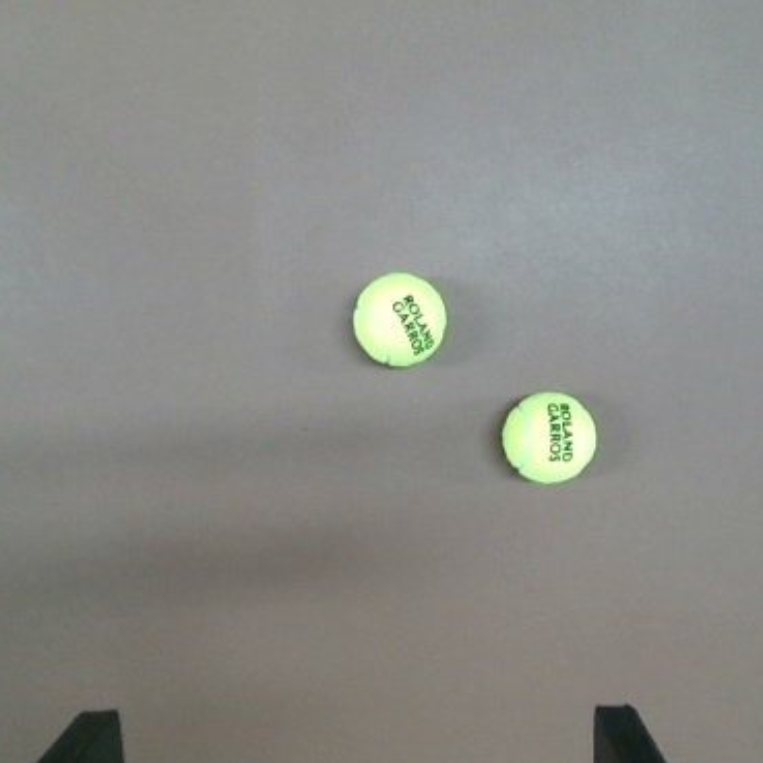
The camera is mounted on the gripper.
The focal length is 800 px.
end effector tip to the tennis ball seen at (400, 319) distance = 43.1 cm
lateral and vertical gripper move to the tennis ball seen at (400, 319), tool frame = right: 0.6 cm, then up: 9.1 cm
